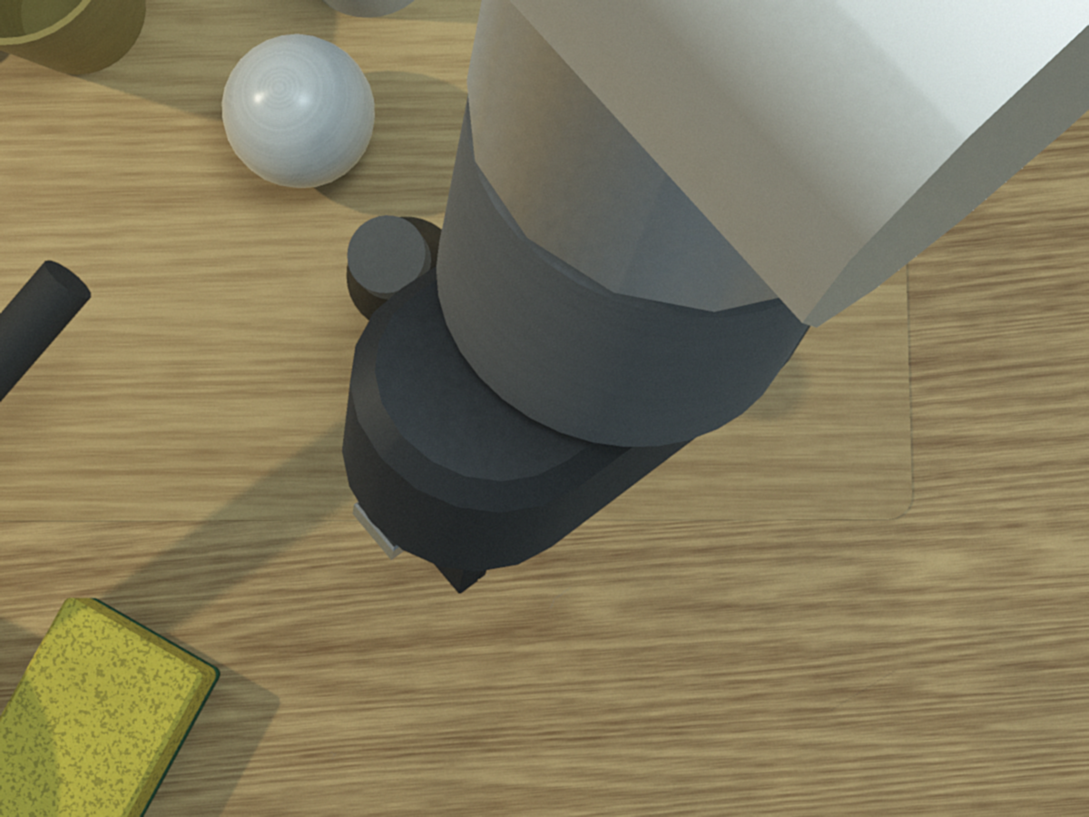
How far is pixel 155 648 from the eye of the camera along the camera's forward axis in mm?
667

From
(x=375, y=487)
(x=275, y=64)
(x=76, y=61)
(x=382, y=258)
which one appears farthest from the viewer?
(x=76, y=61)

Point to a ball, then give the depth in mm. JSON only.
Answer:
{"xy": [298, 111], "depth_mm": 651}

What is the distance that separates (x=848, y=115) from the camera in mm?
160

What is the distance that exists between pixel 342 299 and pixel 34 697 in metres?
0.22

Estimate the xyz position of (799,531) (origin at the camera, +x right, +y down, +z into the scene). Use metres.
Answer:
(0.112, 0.054, 0.675)

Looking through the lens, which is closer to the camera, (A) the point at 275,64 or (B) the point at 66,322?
(B) the point at 66,322

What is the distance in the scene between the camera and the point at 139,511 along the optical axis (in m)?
0.70

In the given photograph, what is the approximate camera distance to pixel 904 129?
15.6cm

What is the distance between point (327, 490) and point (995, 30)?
570 mm

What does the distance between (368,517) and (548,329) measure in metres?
0.07

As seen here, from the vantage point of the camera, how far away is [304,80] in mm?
652

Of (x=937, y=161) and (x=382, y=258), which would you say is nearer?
(x=937, y=161)

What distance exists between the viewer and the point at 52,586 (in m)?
0.70

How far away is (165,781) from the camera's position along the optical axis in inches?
27.10

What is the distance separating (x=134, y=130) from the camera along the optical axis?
2.379 feet

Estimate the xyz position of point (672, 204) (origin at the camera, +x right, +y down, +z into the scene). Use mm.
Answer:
(18, -29, 218)

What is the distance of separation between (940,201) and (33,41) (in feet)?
1.82
